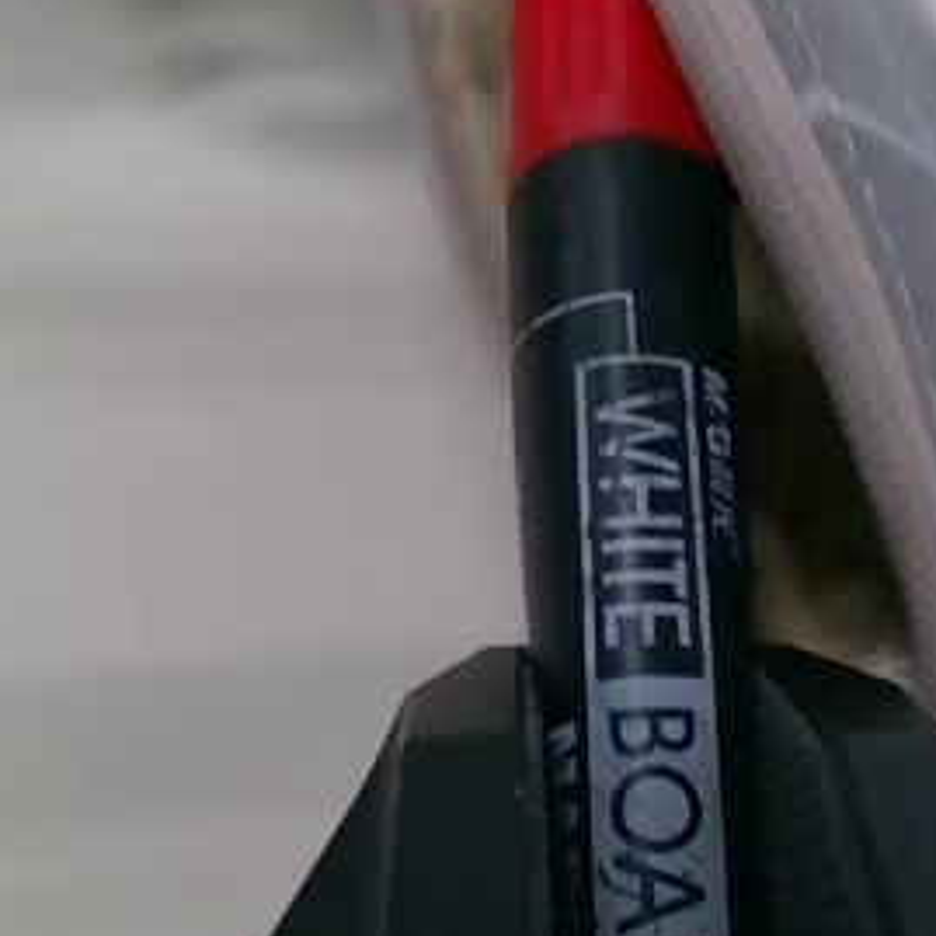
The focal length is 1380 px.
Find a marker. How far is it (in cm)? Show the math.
Location: (621, 193)
Endpoints: (532, 658), (744, 649)
Apparent span = sqrt((744 - 532)**2 + (658 - 649)**2) = 212 px
Physical span ~ 1.4 cm
Distance = focal length * physical span / apparent span = 1380 * 1.4 / 212 = 9.1 cm
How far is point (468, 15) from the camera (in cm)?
12.1
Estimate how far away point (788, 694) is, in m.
0.08
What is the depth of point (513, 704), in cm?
8.5
